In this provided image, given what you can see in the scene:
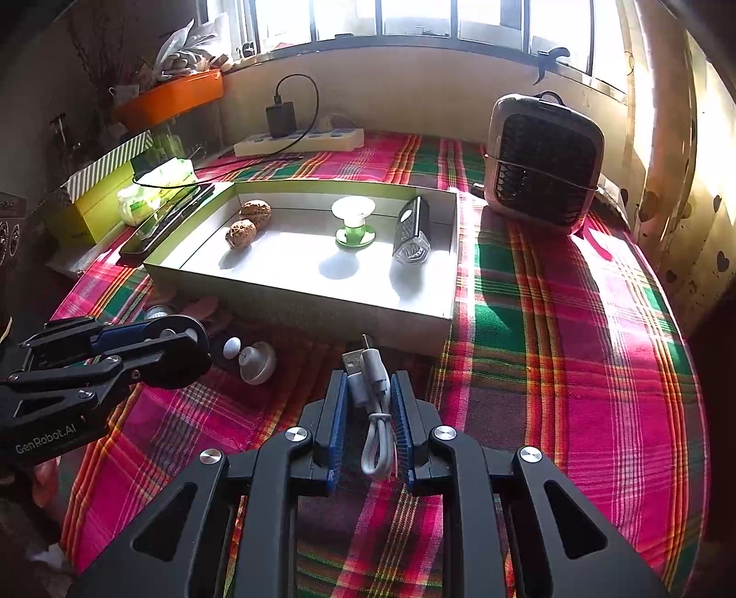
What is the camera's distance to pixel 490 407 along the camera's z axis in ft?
0.453

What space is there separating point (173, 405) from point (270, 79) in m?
0.645

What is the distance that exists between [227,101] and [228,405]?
0.690 m

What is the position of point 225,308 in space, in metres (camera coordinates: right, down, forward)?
(-0.100, 0.000, 0.184)

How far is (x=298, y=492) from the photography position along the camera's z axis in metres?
0.065

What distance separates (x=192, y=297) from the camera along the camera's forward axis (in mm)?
182

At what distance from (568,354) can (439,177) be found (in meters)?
0.272

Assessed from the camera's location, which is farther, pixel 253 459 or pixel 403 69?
pixel 403 69

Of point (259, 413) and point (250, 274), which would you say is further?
point (250, 274)

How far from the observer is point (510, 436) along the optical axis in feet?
0.412

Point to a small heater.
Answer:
(544, 163)

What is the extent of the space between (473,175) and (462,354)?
11.55 inches

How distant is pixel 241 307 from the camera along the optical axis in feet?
0.584

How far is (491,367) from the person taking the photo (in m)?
0.154

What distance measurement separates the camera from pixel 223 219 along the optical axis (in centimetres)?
27.0

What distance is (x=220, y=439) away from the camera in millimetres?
130

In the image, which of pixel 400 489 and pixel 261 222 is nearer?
pixel 400 489

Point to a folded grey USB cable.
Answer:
(374, 395)

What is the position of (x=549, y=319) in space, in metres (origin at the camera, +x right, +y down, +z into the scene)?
(0.134, 0.008, 0.174)
